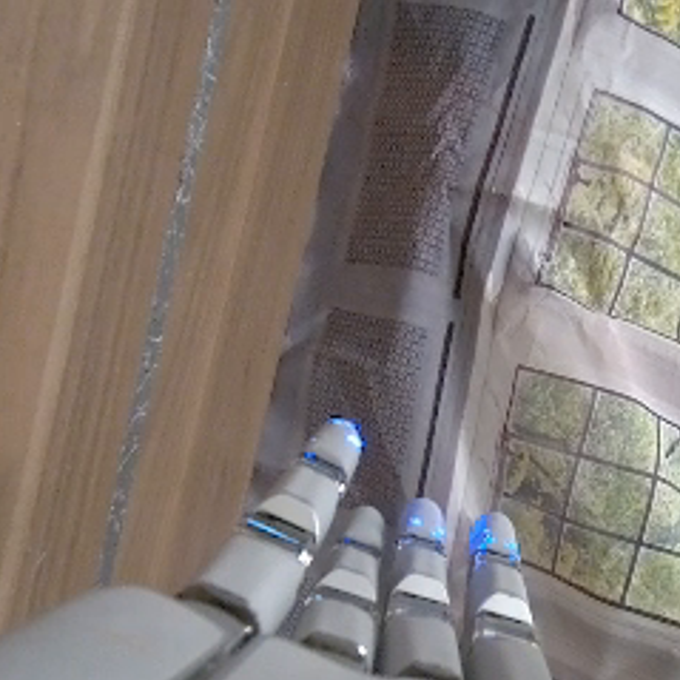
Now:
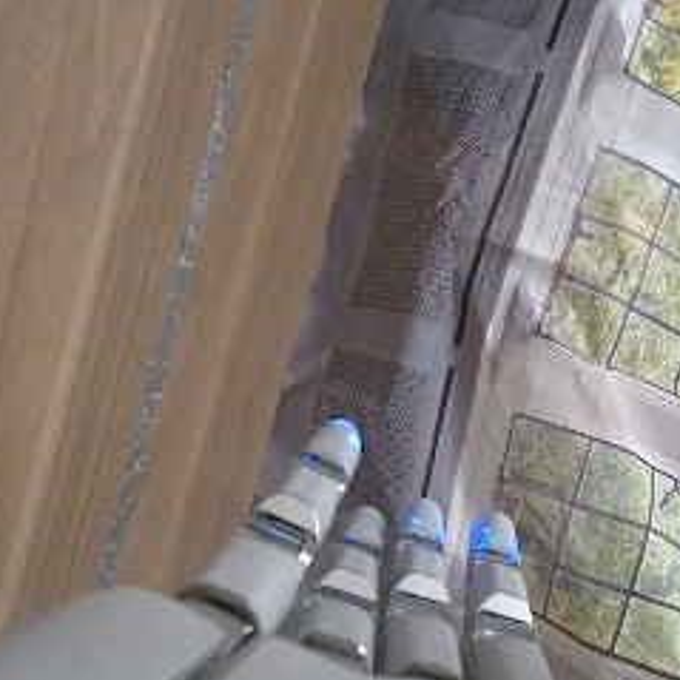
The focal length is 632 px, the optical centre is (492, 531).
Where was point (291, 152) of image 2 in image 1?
[283, 95]
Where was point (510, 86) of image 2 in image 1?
[502, 30]
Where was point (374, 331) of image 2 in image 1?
[371, 288]
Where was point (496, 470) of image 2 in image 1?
[500, 425]
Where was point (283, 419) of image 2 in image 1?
[281, 384]
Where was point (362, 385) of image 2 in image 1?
[361, 344]
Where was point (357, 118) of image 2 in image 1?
[345, 68]
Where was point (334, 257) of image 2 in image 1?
[327, 214]
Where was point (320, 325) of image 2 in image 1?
[315, 285]
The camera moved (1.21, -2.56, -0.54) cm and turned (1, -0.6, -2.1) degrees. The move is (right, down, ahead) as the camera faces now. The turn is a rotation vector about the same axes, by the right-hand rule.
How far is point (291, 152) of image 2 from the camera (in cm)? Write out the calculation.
Same point in image 1: (283, 95)
Lens distortion: small, but non-square pixels can throw off triangulation
Depth by eye ≈ 43.5 cm
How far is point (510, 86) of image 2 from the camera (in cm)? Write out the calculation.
Same point in image 1: (502, 30)
Lens distortion: small, but non-square pixels can throw off triangulation
Depth by eye ≈ 54.2 cm
